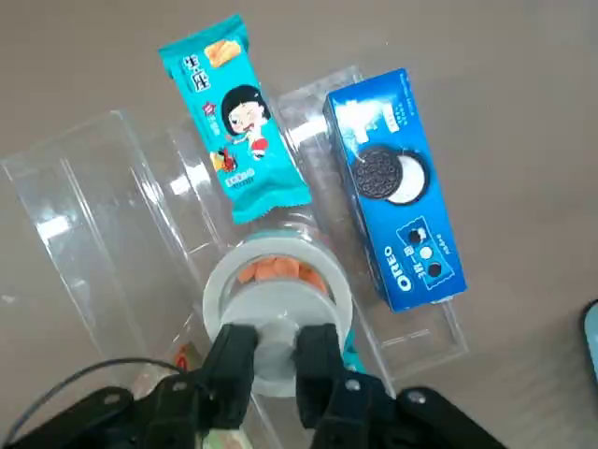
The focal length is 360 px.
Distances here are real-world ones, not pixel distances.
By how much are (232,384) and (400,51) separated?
1.097 feet

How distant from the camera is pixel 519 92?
1.130ft

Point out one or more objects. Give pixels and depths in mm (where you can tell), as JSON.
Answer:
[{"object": "clear rack", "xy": [84, 215]}, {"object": "blue Oreo box", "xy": [398, 187], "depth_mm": 270}, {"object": "teal snack packet", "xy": [233, 112], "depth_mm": 223}, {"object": "round silvery metal lid", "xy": [280, 305], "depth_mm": 152}, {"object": "glass cookie jar", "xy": [273, 270]}]

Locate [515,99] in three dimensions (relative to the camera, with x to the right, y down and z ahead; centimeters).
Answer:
(20.6, -12.4, 34.5)

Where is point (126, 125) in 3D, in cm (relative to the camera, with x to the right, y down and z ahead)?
(-16.8, -9.9, 34.5)

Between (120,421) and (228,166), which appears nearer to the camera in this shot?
(120,421)

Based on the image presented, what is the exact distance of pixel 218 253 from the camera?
0.36m

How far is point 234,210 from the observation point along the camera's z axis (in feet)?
0.79

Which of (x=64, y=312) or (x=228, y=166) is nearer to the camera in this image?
(x=228, y=166)

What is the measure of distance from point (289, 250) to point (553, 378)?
0.36 meters

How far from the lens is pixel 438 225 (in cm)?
27.3

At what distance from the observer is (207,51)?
22.1 centimetres

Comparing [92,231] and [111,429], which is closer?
[111,429]

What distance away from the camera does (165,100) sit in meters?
0.34

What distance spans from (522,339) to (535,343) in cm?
1.5

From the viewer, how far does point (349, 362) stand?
0.791 ft

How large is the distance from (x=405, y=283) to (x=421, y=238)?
3.7cm

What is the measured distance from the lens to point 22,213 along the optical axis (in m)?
0.35
